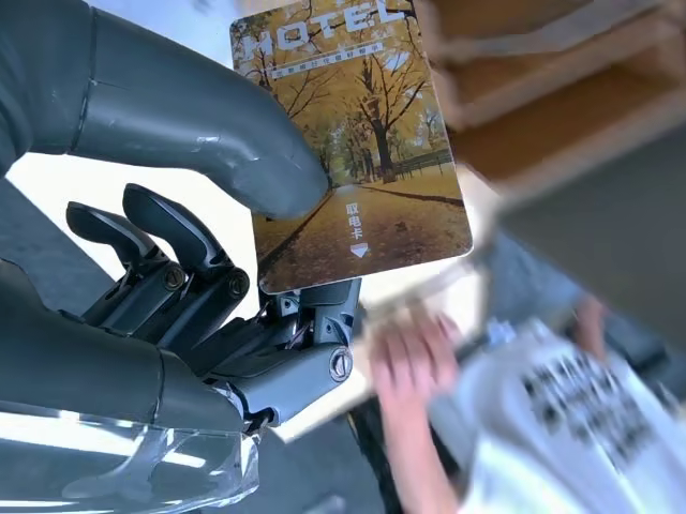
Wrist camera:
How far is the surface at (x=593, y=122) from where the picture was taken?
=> 21.1 centimetres
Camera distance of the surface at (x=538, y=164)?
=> 20.3 centimetres
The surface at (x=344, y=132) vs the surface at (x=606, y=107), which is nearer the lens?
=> the surface at (x=344, y=132)
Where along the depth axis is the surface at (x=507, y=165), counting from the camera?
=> 20.6 centimetres
